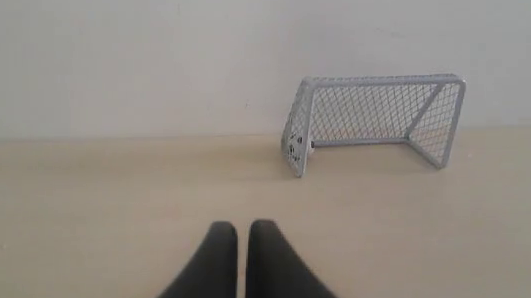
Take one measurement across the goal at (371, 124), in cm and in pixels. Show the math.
Actual size ≈ 21.8 cm
Edge pixels: (284, 127), (457, 123)
Apparent size = √((457 − 284)² + (127 − 123)²) = 173 px
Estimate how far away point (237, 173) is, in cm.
61.0
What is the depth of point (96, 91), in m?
0.650
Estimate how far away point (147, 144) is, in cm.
67.8
